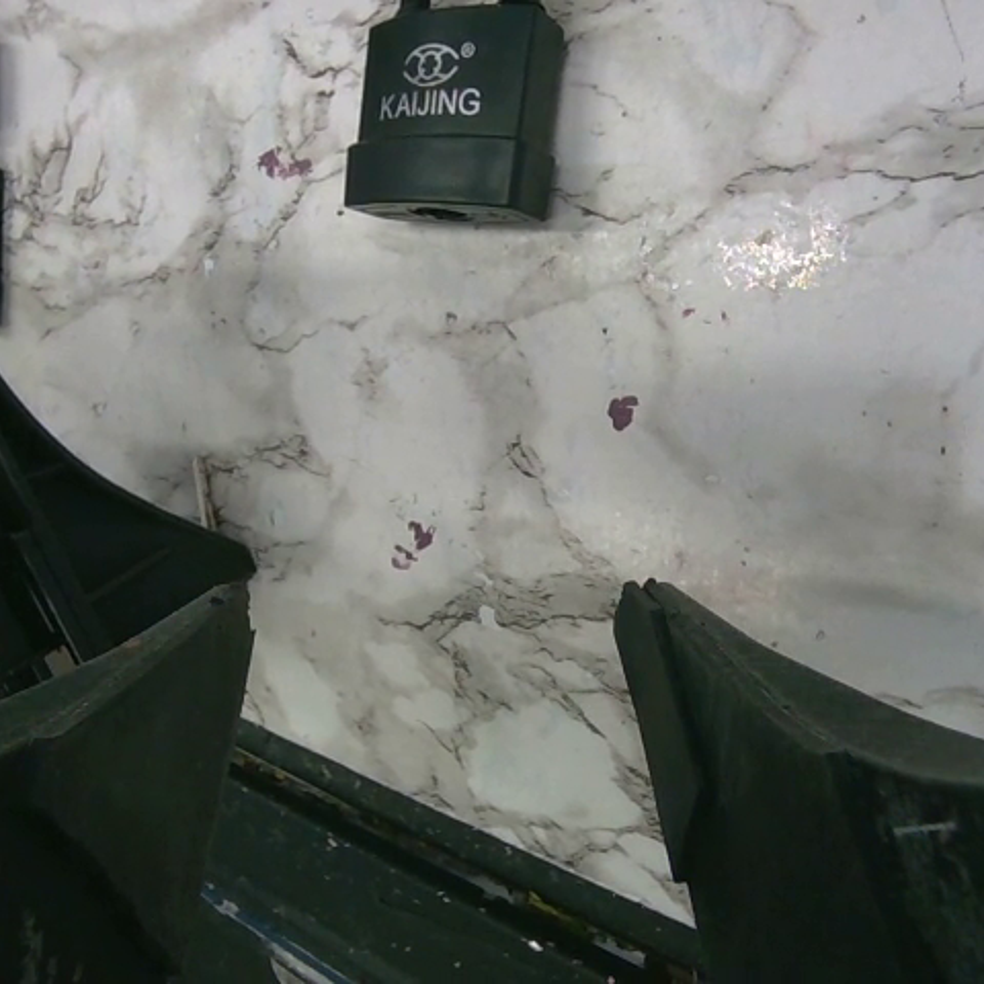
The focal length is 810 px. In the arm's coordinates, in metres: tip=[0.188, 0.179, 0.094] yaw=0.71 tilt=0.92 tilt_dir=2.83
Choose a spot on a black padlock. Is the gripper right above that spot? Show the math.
Black padlock: at (454, 113)
Where the gripper would land: (629, 537)
Error right in the picture ≈ -0.034 m
Error up in the picture ≈ 0.108 m
Picture right, in the arm's axes = (cos(yaw), sin(yaw)) = (cos(0.71), sin(0.71)) = (0.758, 0.652)
Picture up, in the arm's axes = (-sin(yaw), cos(yaw)) = (-0.652, 0.758)
Move = error right · picture right + error up · picture up = -0.034 · (0.758, 0.652) + 0.108 · (-0.652, 0.758) = (-0.096, 0.060) m
Goal = tip + move = (0.188, 0.179) + (-0.096, 0.060) = (0.092, 0.239) m
Length of the move = √((-0.096)² + 0.060²) = 0.113 m
Lined up (within 0.02 m)? 0.113 ≥ 0.02, so no
